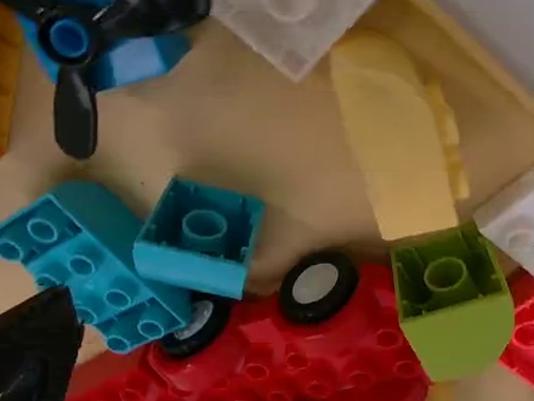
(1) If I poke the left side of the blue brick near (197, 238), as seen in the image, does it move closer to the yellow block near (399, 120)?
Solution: Yes
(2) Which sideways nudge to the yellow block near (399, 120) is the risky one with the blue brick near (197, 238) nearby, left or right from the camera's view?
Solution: Left
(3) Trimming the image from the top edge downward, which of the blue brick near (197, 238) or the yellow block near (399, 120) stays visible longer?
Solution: The blue brick
